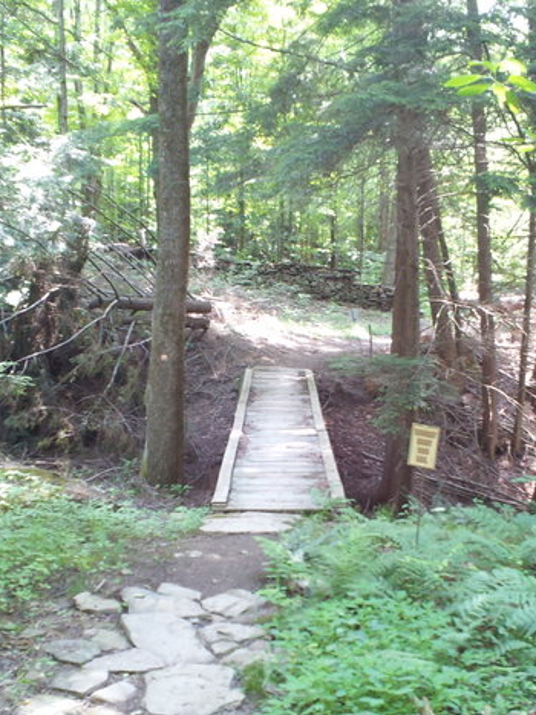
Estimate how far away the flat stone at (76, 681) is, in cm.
450.0
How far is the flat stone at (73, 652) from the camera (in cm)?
484.8
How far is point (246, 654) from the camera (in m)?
4.92
